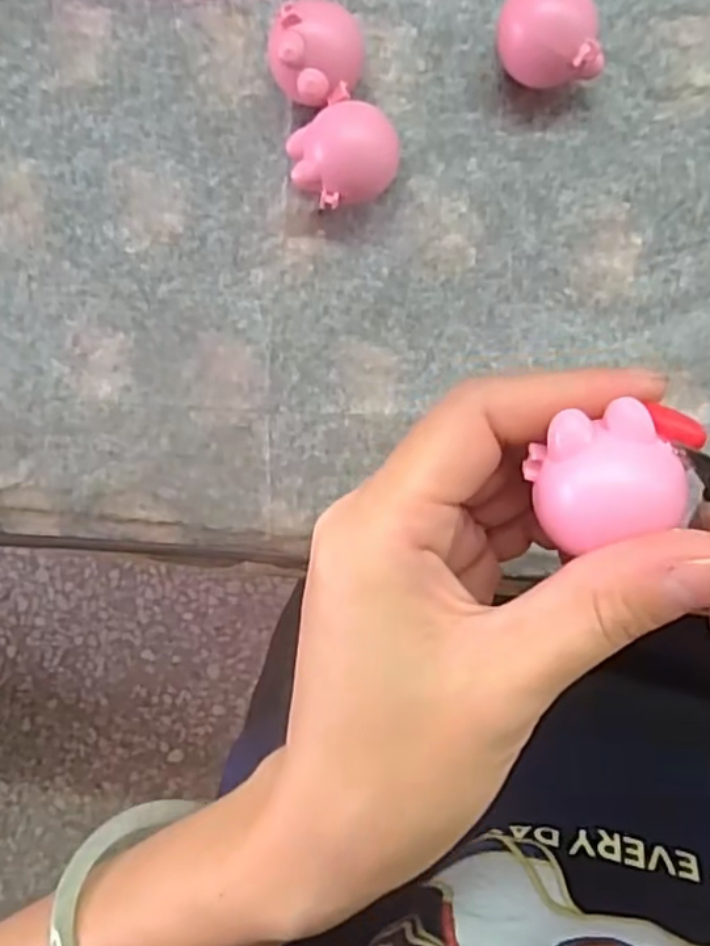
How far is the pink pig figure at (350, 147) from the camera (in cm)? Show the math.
Edges: (286, 153), (399, 153)
Real size ~ 3.6 cm
Size in pixels = 399 - 286 = 113 px
Focal length ~ 780 px
Distance from the camera = focal length * real size / size in pixels = 780 * 3.6 / 113 = 24.8 cm
